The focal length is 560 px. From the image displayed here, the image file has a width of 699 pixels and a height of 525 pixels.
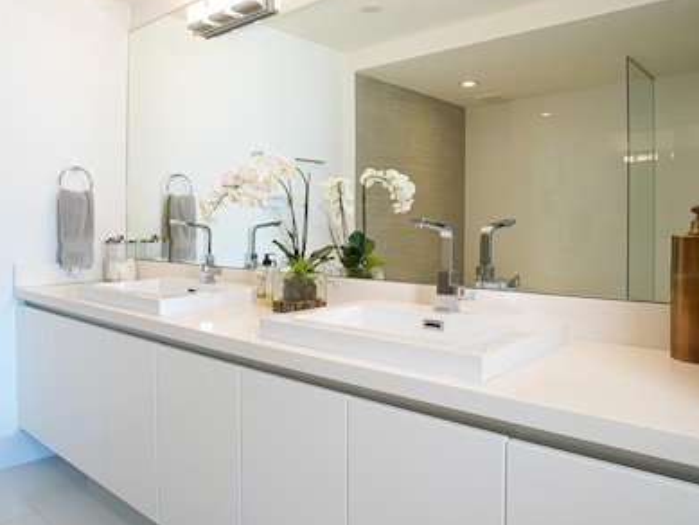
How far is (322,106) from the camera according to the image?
79.8 inches

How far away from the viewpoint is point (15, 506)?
7.11 feet

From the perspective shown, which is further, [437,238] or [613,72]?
[437,238]

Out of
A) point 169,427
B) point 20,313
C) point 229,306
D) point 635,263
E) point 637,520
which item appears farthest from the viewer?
point 20,313

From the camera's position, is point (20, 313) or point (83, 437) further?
point (20, 313)

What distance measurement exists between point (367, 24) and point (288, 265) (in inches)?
34.0

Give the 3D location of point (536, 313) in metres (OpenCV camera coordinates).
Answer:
(0.49, 0.13, 1.52)

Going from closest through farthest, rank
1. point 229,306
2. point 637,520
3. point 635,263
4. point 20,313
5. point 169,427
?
point 637,520
point 635,263
point 169,427
point 229,306
point 20,313

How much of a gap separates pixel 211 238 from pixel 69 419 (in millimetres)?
894

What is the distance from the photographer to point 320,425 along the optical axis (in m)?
1.24

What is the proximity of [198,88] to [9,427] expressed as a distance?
175cm

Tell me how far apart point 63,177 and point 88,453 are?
127 cm

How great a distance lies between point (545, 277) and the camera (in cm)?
152

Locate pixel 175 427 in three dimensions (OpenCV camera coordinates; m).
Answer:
(-0.51, 0.47, 1.63)

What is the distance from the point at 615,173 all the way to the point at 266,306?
3.90ft

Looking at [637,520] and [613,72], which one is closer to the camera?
[637,520]

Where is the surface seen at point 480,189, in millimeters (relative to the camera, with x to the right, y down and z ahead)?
(368, -210, 1601)

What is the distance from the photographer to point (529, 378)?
3.59 ft

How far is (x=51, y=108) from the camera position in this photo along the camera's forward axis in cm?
247

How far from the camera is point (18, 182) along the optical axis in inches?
94.7

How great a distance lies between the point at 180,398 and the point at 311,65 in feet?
4.19

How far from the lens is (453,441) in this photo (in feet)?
3.42

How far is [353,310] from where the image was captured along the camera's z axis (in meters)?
1.66
